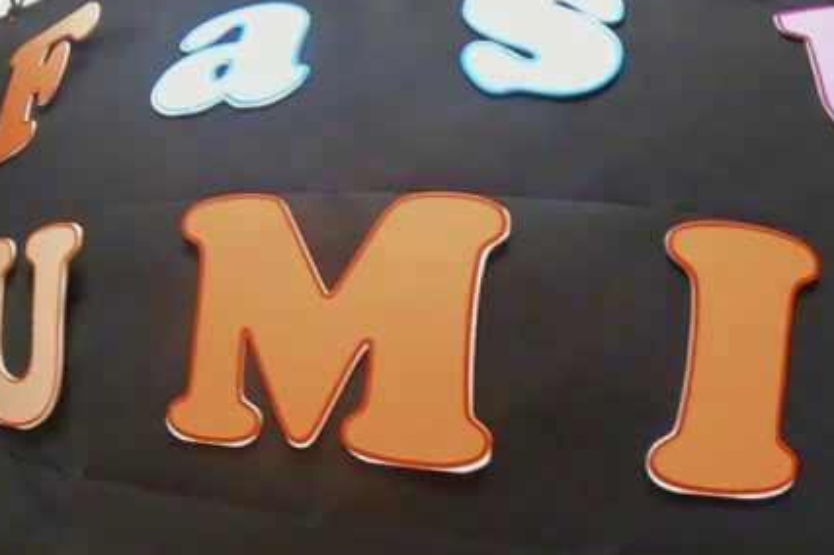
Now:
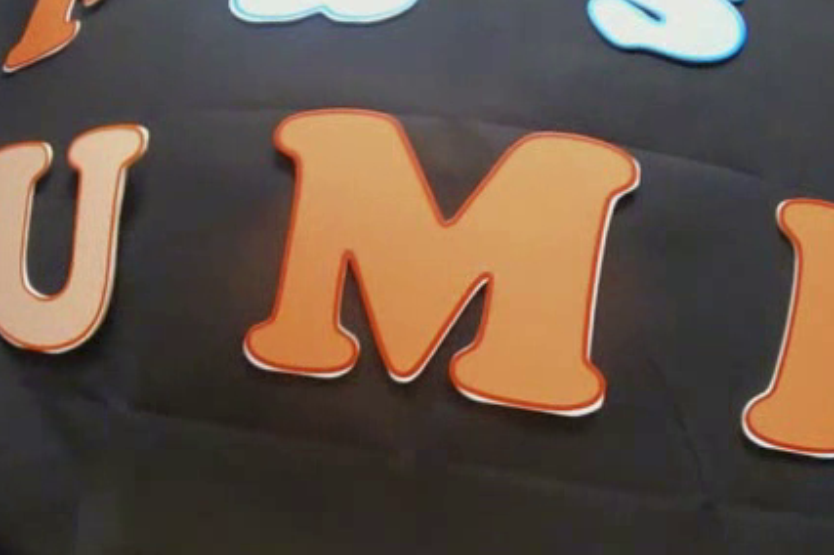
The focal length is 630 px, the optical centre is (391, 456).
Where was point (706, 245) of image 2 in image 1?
[596, 284]
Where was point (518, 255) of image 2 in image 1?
[396, 318]
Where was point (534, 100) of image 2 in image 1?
[413, 160]
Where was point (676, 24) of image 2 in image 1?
[550, 59]
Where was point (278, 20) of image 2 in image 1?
[189, 112]
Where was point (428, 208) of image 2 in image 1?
[312, 281]
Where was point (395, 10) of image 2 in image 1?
[286, 90]
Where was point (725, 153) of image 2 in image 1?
[608, 187]
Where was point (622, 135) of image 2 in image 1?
[495, 184]
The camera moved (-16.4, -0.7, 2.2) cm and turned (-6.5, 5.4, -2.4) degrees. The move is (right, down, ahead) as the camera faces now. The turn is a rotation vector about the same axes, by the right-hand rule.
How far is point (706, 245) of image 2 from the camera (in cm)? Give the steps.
In image 1: (596, 284)
Lens distortion: too large to triangulate
Depth: about 53.7 cm
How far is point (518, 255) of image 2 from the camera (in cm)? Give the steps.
In image 1: (396, 318)
Lens distortion: too large to triangulate
Depth: about 57.0 cm
